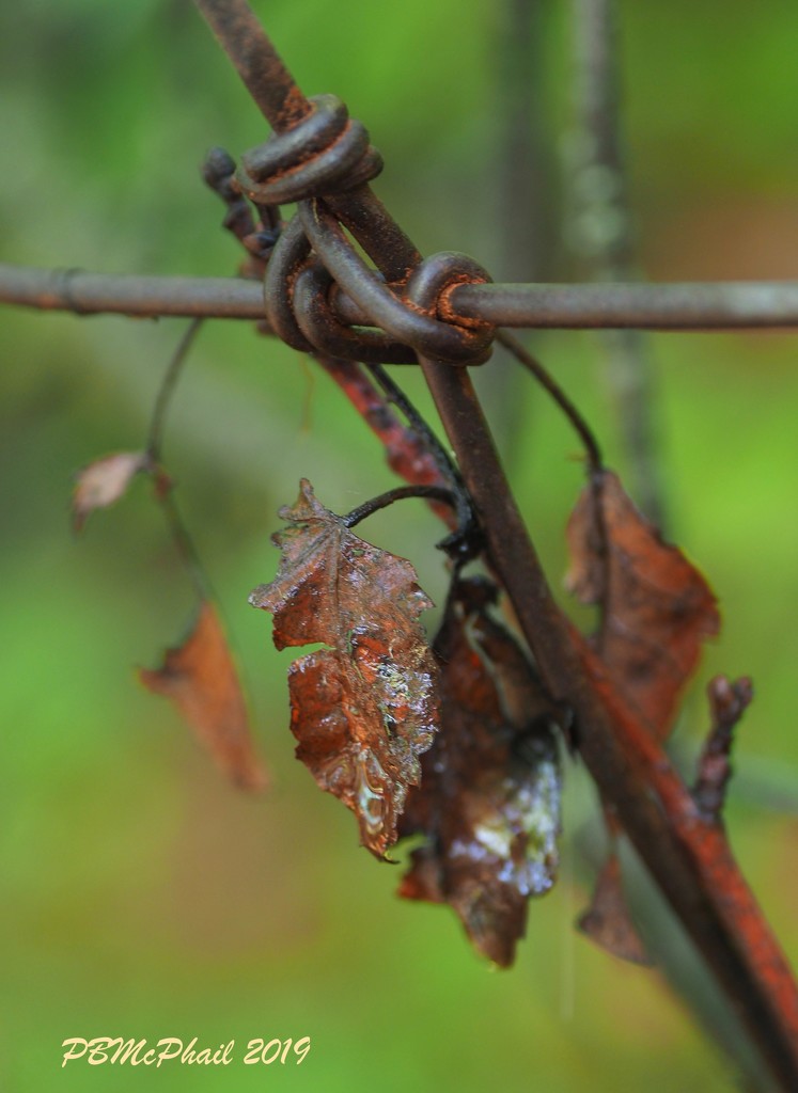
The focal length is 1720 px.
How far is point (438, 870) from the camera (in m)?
0.146
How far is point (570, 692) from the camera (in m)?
0.138
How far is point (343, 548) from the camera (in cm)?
12.3
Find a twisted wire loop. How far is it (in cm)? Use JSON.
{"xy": [338, 259], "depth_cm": 11.5}
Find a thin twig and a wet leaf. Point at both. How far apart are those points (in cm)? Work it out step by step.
Thin twig: at (720, 743), depth ≈ 14.4 cm
Wet leaf: at (485, 780), depth ≈ 14.4 cm
Difference across the image ≈ 2.0 cm
Depth difference = 14.4 − 14.4 = 0.0 cm
Distance = √(difference across the image² + depth difference²) = √(2.0² + 0.0²) = 2.0 cm
